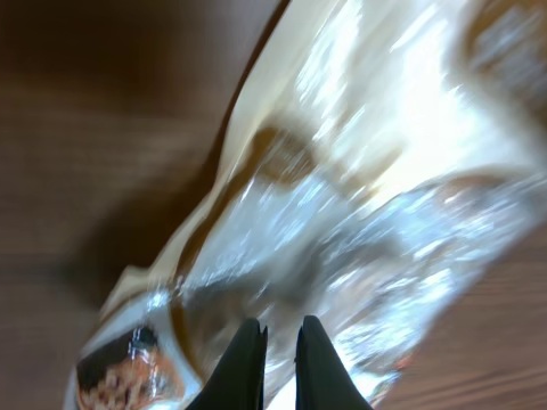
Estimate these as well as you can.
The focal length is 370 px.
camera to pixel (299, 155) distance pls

about 115 millimeters

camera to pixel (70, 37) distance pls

about 96 millimeters

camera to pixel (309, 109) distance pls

about 111 millimeters

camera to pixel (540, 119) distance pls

about 134 millimeters

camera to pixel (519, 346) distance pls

about 207 millimeters

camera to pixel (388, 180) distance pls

about 126 millimeters

